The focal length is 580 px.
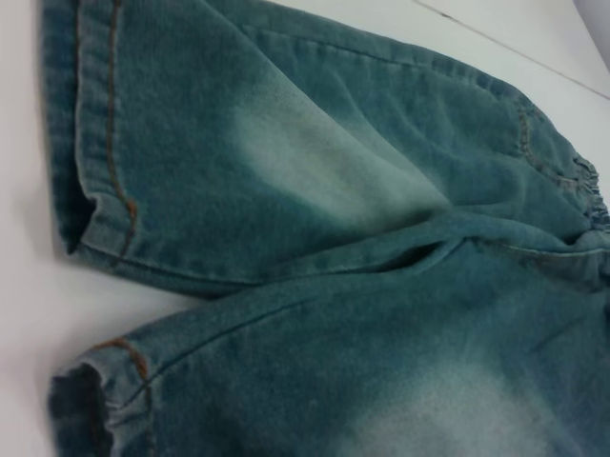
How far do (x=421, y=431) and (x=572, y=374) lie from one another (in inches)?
6.44

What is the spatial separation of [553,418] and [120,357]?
0.926 feet

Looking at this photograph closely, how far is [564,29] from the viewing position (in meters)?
0.821

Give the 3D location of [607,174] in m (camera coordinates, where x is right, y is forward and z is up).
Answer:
(0.350, 0.665, 0.065)

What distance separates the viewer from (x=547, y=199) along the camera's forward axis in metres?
0.453

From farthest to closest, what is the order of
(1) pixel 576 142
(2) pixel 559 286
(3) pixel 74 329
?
1. (1) pixel 576 142
2. (2) pixel 559 286
3. (3) pixel 74 329

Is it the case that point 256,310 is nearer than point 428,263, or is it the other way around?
point 256,310

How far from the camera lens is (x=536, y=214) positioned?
430 mm

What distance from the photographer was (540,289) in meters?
0.394

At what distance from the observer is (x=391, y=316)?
29.3 centimetres

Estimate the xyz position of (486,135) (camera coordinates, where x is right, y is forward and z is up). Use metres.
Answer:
(0.145, 0.452, 0.075)

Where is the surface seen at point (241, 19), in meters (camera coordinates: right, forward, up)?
(-0.033, 0.335, 0.122)

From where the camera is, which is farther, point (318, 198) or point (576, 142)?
point (576, 142)

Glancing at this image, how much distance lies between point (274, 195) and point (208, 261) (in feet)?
0.180

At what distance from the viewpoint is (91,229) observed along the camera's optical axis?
21.2 cm

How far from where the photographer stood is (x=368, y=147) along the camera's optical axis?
0.354m

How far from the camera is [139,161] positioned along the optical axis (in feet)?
0.799

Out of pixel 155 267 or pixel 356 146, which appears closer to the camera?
pixel 155 267

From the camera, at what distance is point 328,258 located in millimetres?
267

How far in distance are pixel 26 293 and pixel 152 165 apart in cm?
7.5

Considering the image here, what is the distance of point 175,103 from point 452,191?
0.203 meters

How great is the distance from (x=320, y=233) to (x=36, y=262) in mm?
136

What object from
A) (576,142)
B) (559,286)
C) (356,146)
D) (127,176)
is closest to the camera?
(127,176)
